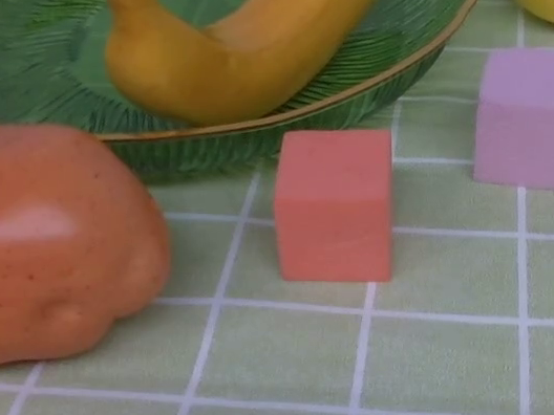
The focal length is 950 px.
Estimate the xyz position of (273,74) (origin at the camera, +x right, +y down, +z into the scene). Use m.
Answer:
(-0.001, -0.048, 0.353)

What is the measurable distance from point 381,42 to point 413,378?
0.176 m

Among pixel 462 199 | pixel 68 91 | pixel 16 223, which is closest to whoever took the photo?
pixel 16 223

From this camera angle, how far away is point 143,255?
0.902 ft

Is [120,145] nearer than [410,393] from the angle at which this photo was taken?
No

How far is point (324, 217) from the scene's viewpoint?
0.283 m

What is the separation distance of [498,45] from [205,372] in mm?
209

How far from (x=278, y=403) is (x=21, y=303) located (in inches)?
2.97

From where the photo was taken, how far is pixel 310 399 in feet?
0.874

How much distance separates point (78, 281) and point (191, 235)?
69 mm

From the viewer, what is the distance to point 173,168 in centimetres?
34.3

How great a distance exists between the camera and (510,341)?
27.5 cm

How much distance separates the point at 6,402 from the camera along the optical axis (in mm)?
279

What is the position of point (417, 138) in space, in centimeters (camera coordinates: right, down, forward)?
(5.3, -2.6, 35.7)

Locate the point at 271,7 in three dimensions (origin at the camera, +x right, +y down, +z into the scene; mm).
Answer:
(-2, -77, 377)

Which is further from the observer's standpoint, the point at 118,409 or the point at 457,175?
the point at 457,175

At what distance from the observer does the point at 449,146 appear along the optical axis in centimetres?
35.2

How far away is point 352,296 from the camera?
0.972 ft

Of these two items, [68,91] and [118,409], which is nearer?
[118,409]

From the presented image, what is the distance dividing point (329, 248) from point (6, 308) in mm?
95

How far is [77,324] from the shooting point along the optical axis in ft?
0.893

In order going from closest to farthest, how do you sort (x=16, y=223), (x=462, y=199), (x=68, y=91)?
(x=16, y=223), (x=462, y=199), (x=68, y=91)

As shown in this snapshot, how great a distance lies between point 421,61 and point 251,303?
111 millimetres
